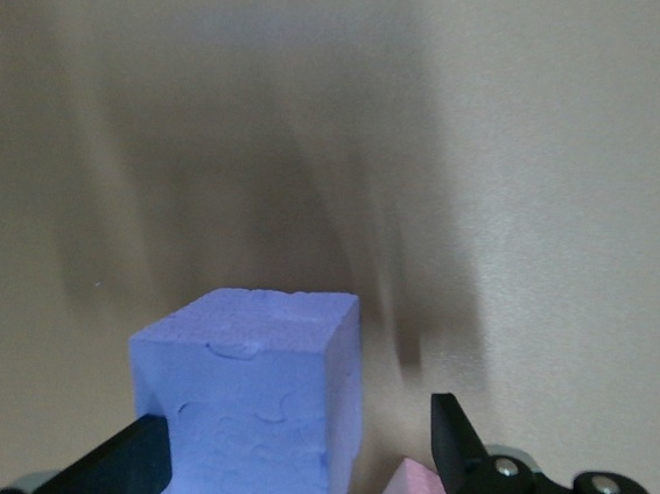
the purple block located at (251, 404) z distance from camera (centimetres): 12.5
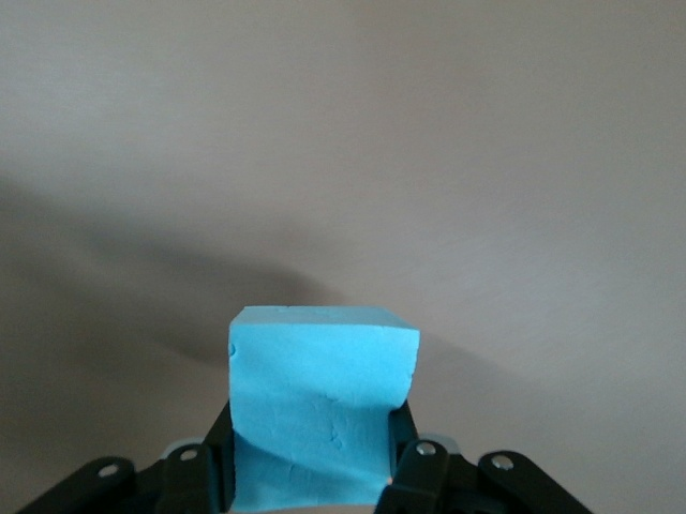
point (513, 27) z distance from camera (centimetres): 26.2
